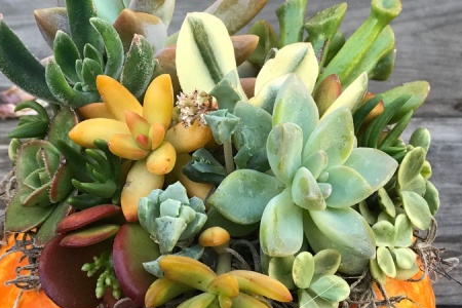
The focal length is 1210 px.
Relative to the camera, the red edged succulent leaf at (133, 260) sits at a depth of 45.7 cm.
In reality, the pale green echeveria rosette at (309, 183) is 7.1 cm wide.
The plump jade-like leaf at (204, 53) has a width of 2.3 cm.
